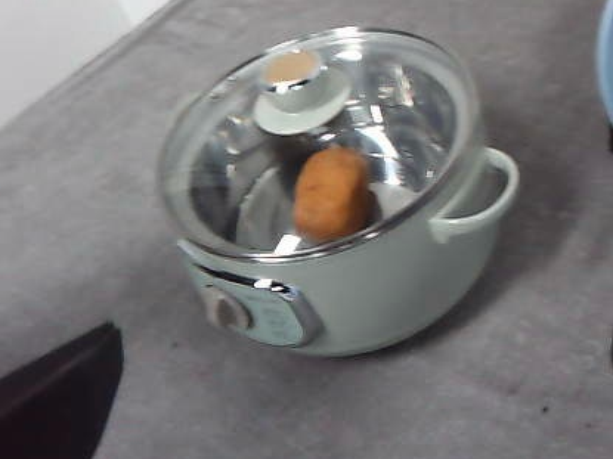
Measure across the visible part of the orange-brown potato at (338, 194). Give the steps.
True span ≈ 5.7 cm
Edge pixels: (296, 194), (370, 194)
Span in the image = 370 - 296 = 74 px
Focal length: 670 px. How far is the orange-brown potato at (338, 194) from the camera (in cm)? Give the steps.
Distance = focal length · true span / span in the image = 670 · 5.7 / 74 = 51.6 cm
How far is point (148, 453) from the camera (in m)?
0.490
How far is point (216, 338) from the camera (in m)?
0.546
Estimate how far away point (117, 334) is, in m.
0.120
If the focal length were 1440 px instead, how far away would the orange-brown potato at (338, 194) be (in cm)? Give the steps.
Distance = focal length · true span / span in the image = 1440 · 5.7 / 74 = 110.9 cm
